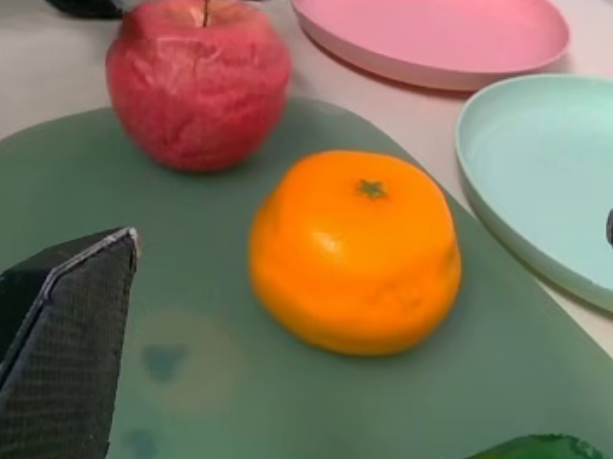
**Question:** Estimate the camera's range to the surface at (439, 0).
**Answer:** About 0.520 m from the camera.

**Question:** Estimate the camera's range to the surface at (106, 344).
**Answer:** About 0.086 m from the camera.

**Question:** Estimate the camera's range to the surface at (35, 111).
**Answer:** About 0.332 m from the camera.

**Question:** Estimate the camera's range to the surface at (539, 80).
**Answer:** About 0.407 m from the camera.

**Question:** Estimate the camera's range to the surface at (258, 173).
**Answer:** About 0.318 m from the camera.

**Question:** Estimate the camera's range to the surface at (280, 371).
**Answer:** About 0.236 m from the camera.

